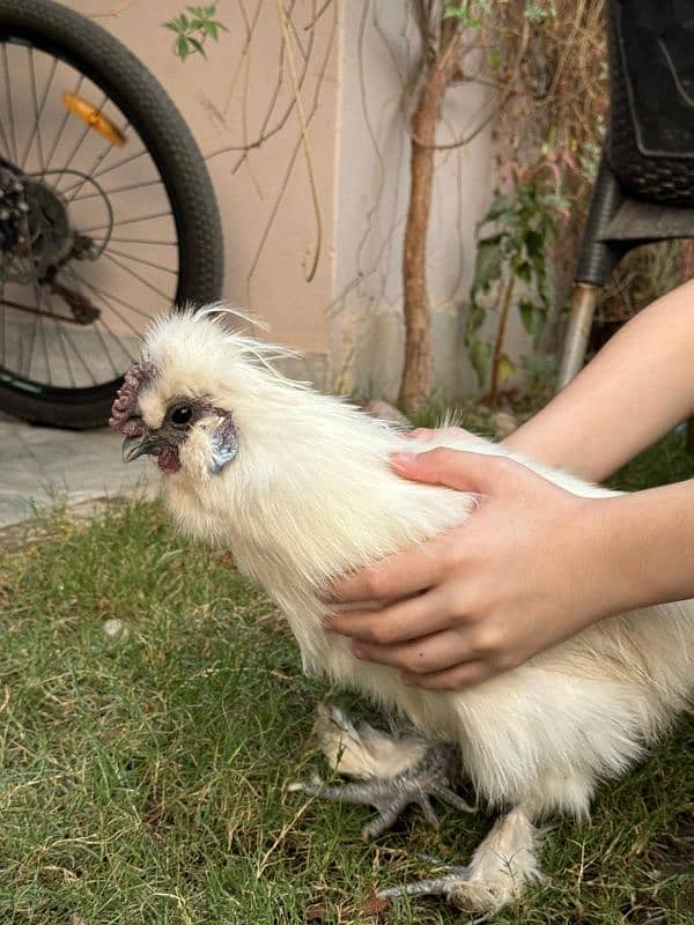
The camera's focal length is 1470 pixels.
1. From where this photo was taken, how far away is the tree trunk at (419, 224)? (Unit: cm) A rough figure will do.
The tree trunk at (419, 224) sits about 243 centimetres away.
